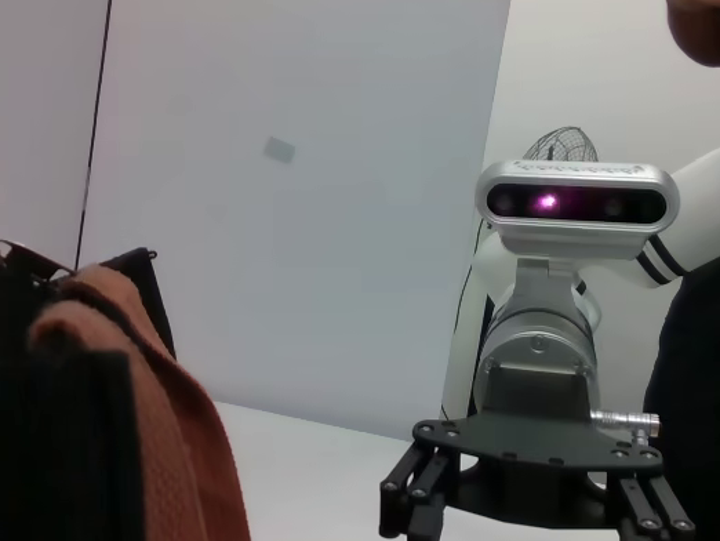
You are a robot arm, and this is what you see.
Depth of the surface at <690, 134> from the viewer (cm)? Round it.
181 centimetres.
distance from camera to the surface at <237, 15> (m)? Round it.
It's about 0.82 metres away.
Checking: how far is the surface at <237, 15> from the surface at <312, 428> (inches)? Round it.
16 inches
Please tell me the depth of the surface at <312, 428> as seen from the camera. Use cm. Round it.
Around 82 centimetres.
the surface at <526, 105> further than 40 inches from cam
Yes
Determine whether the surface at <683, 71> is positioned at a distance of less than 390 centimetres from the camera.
Yes
